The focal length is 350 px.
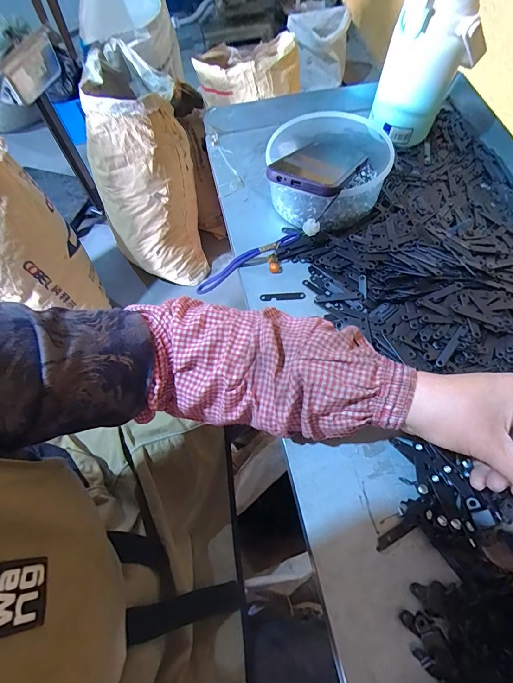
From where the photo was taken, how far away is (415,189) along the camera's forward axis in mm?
478

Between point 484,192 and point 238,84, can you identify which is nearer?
point 484,192

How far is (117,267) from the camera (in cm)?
151.3

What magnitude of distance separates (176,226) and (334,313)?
39.32 inches

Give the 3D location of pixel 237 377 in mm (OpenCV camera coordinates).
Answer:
(-16, 30, 294)

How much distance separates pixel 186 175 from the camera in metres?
1.160

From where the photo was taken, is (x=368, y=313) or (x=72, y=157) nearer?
(x=368, y=313)

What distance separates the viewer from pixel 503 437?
251mm

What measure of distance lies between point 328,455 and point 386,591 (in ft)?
0.364

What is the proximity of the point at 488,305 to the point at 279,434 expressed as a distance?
263mm

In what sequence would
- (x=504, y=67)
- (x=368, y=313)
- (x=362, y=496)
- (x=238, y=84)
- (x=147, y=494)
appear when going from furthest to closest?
(x=504, y=67) > (x=238, y=84) > (x=147, y=494) > (x=368, y=313) > (x=362, y=496)

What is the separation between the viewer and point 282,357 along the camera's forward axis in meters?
0.296

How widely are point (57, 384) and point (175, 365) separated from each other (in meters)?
0.093

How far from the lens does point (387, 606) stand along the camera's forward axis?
0.907 feet

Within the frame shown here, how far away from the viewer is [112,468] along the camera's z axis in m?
0.484

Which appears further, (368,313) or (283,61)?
(283,61)

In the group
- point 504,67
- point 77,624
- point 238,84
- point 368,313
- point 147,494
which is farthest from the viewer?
point 504,67

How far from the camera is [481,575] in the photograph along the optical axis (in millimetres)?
278

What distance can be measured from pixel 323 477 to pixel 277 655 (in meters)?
0.278

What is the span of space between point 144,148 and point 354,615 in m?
1.116

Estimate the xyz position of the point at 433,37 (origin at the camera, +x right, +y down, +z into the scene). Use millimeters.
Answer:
(205, -353, 407)

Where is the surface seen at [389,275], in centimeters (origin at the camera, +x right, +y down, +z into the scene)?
(15.0, -7.5, 39.6)

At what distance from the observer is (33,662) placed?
21.2cm
